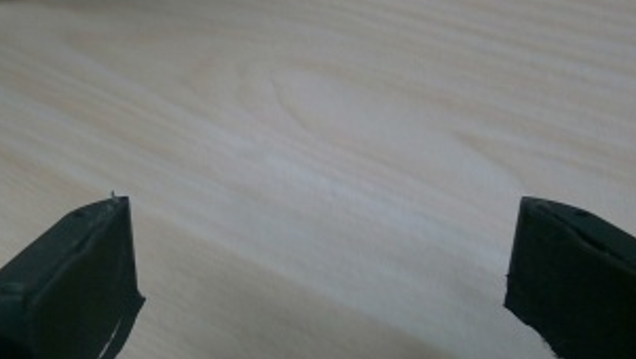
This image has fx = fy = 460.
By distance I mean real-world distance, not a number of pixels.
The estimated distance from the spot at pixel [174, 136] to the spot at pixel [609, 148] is 14 cm.
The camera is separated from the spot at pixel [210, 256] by 13 cm.
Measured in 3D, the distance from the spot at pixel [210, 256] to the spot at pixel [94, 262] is 6 cm.
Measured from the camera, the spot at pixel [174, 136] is 16 cm away.
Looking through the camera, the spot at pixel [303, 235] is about 14 cm away.
